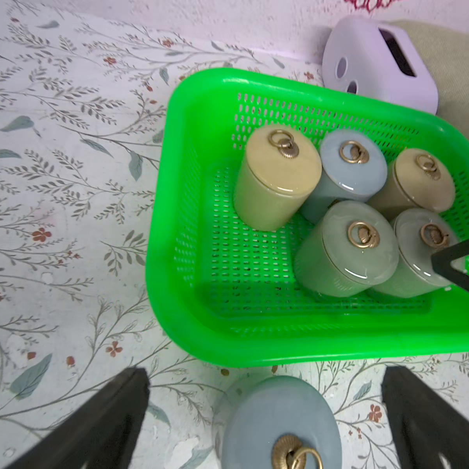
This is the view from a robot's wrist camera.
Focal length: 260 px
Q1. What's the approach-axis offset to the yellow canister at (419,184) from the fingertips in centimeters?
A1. 21.0 centimeters

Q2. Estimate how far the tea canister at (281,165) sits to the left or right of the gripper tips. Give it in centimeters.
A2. right 0.8 centimeters

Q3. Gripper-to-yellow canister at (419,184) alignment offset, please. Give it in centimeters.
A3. right 15.8 centimeters; up 0.4 centimeters

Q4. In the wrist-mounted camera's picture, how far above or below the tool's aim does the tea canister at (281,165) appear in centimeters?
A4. up 3.0 centimeters

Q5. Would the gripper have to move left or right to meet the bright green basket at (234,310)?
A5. left

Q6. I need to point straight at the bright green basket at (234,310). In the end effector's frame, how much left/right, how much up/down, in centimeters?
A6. left 3.9 centimeters; down 9.9 centimeters

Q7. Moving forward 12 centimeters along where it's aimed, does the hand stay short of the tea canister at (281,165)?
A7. yes

